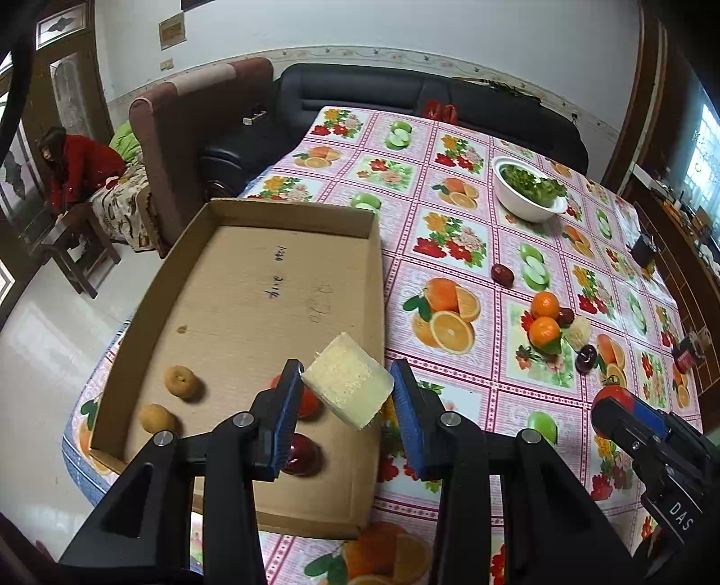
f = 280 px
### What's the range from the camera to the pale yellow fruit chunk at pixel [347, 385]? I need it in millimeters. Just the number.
105

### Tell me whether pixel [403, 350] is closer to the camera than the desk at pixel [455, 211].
Yes

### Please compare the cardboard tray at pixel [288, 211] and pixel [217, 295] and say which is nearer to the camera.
pixel [217, 295]

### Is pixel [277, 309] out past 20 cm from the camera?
Yes

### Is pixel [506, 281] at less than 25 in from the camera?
Yes

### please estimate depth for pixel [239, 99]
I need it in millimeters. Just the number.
1196

